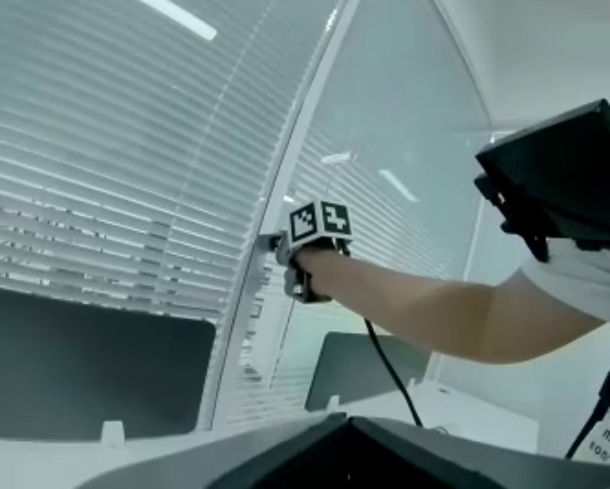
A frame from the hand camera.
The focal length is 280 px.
[INFO] estimated depth of pixel x=539, y=372: 93.8 centimeters
[INFO] pixel x=176, y=319 distance from viewpoint: 45.4 centimeters
[INFO] viewer distance to pixel x=400, y=301: 33.5 centimeters
[INFO] depth reading for pixel x=543, y=83: 123.8 centimeters
[INFO] pixel x=563, y=411 to pixel x=543, y=83 dist: 187.2 centimeters
[INFO] viewer distance to pixel x=563, y=411: 79.7 centimeters
[INFO] depth of pixel x=440, y=119: 103.0 centimeters
